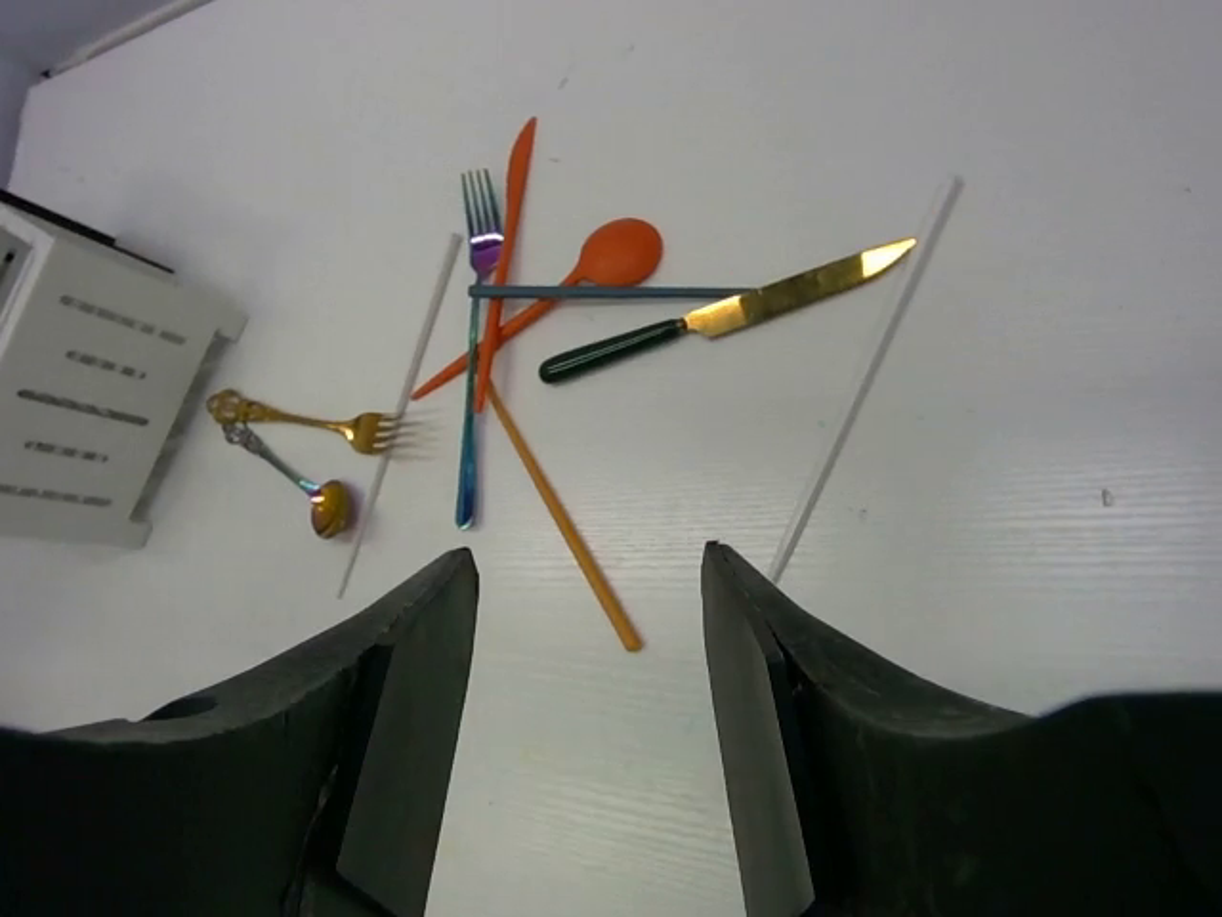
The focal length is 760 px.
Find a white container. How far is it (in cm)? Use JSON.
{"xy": [107, 342], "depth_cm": 47.1}
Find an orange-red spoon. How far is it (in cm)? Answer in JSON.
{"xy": [621, 253], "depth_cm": 39.7}
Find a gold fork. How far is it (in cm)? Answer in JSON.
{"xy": [371, 434], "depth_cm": 45.9}
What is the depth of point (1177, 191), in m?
0.30
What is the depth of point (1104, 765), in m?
0.03
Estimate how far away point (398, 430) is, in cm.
45.6
